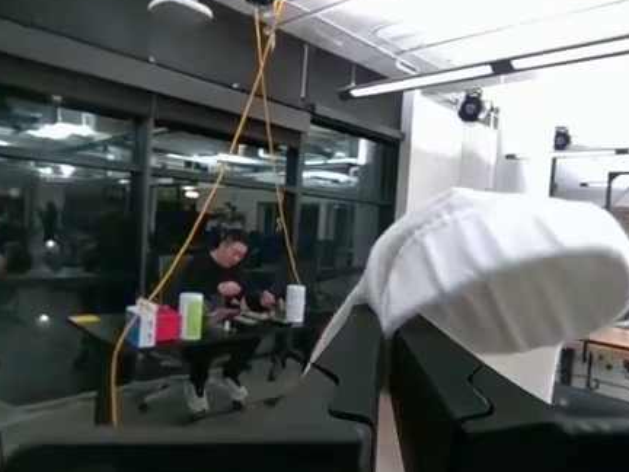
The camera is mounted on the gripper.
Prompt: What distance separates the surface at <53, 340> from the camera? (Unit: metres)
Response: 3.336 metres.

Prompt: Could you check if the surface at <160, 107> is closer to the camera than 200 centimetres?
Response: No.

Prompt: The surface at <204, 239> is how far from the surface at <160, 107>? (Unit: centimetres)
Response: 105.0 centimetres.

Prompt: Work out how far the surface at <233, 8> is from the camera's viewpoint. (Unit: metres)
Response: 3.819 metres.

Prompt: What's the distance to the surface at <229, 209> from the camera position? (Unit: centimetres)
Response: 400.3 centimetres.

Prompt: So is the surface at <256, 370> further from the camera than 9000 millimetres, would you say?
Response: No.

